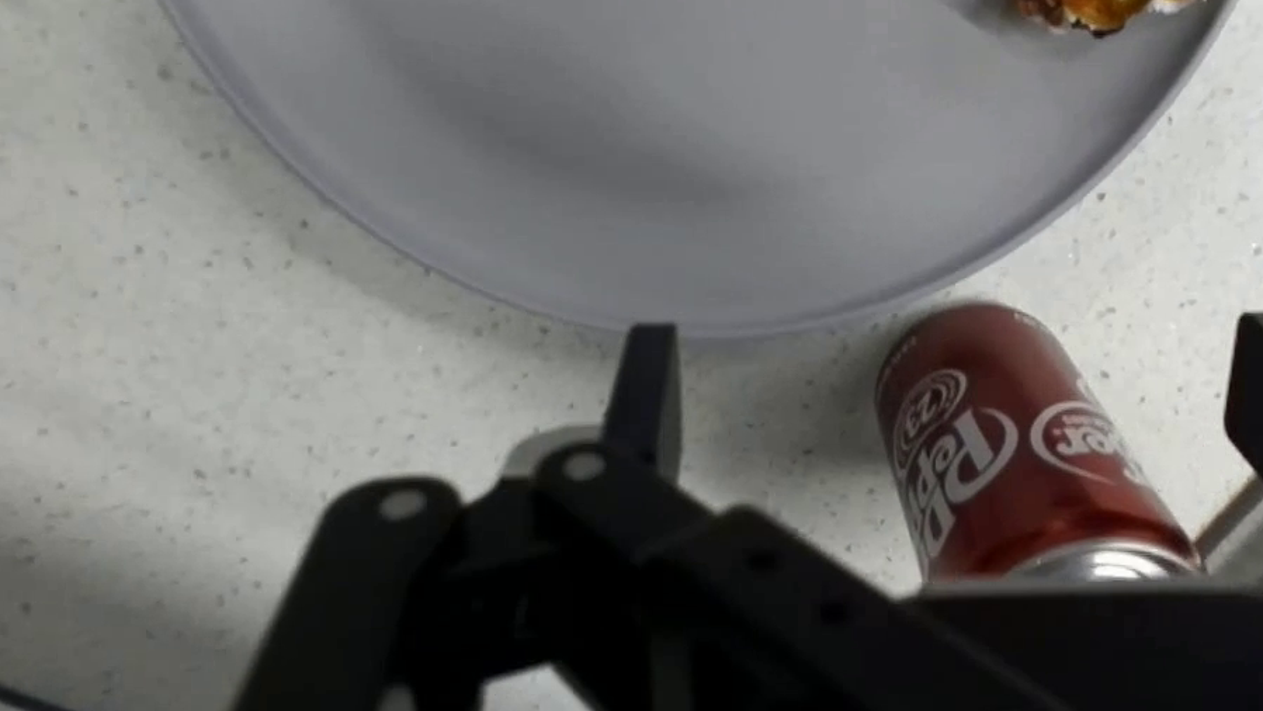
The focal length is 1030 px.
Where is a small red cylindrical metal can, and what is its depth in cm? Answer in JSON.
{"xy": [1030, 499], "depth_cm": 21.0}
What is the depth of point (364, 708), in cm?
7.9
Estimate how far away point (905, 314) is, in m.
0.292
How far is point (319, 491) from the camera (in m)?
0.303
